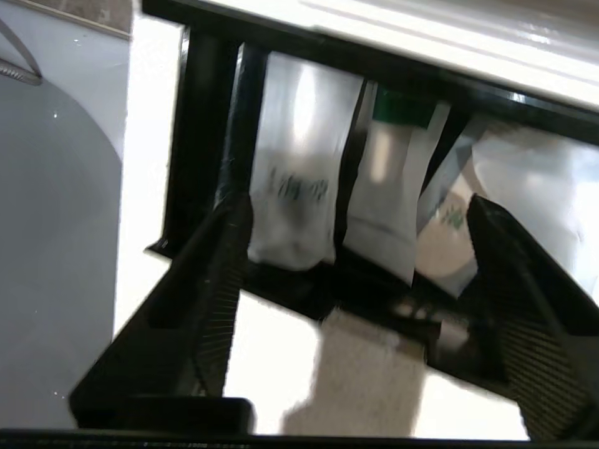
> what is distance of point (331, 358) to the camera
The depth is 0.235 meters.
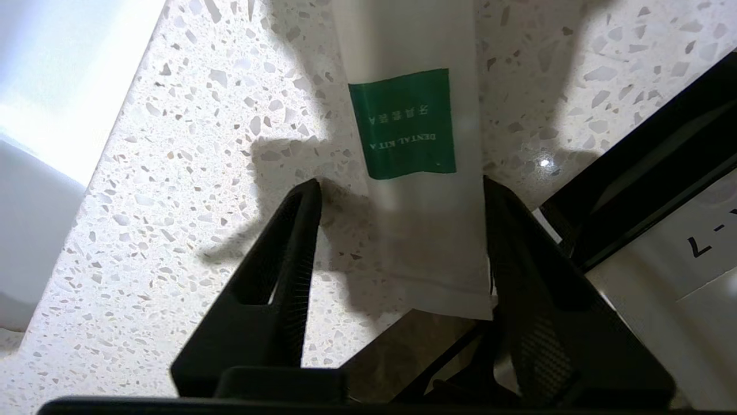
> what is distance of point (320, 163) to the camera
The depth is 0.123 meters.
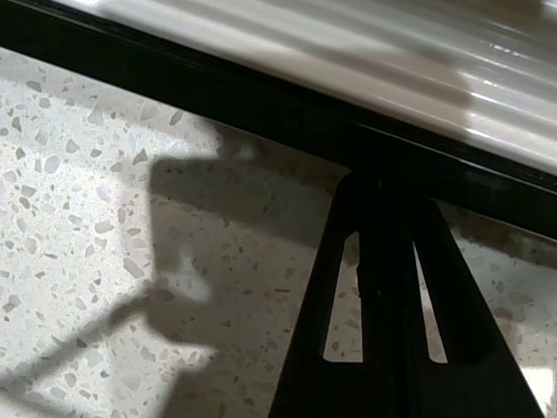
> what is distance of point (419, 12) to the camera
The depth is 0.085 meters.
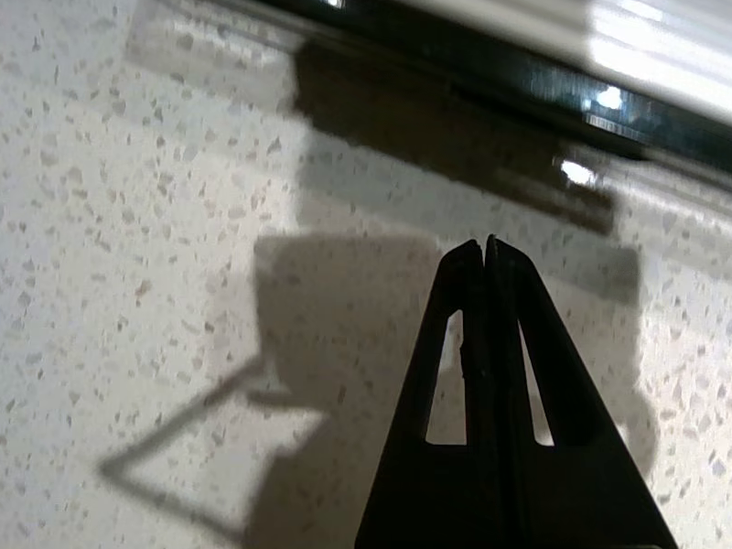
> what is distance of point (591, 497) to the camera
The depth is 0.073 meters.
